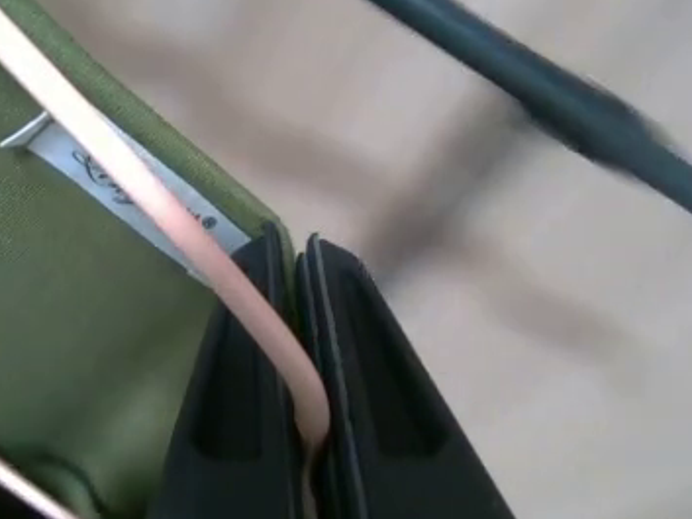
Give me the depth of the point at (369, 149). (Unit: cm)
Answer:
About 68.5 centimetres
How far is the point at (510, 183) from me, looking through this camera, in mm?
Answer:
About 706 millimetres
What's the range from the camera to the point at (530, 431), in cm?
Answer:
About 93.3 centimetres
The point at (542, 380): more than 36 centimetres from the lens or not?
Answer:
Yes
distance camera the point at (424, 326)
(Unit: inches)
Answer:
About 33.2 inches
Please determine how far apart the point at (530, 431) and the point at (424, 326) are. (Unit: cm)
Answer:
About 23.6 centimetres
